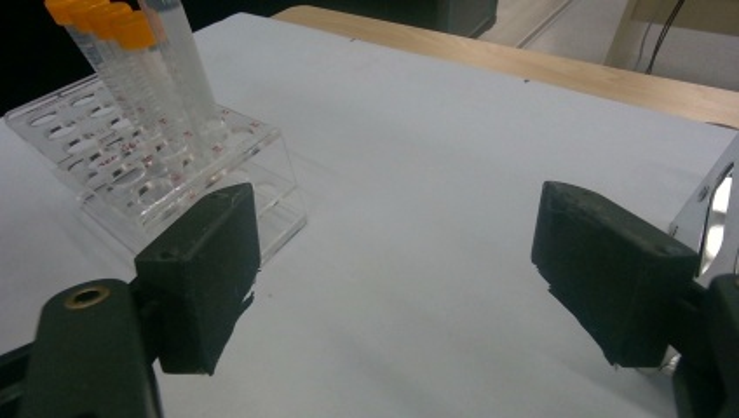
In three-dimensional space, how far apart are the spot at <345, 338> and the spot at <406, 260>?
around 5.6 cm
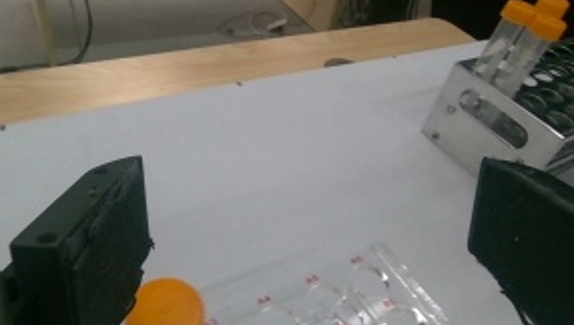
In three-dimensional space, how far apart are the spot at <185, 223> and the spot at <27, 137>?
around 14.0 cm
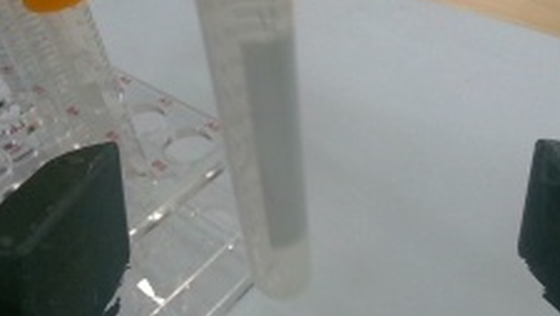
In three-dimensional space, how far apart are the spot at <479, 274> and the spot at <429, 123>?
around 9.6 cm
